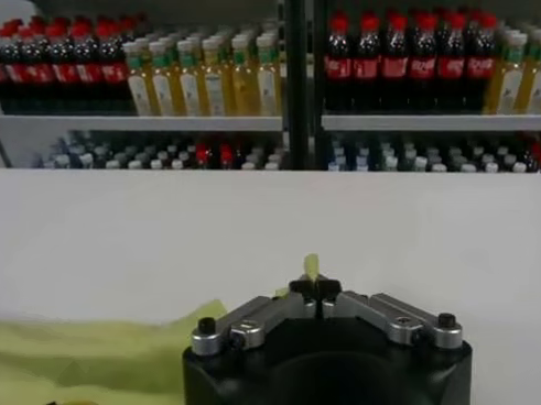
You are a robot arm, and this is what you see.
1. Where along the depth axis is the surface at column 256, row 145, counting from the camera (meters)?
1.216m
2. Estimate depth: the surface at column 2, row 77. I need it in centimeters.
109.6cm
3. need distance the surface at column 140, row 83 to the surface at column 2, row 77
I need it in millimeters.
405mm
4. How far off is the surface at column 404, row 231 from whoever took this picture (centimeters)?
36.7cm
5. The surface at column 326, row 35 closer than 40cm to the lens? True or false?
False
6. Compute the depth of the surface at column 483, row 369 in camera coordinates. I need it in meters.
0.224m
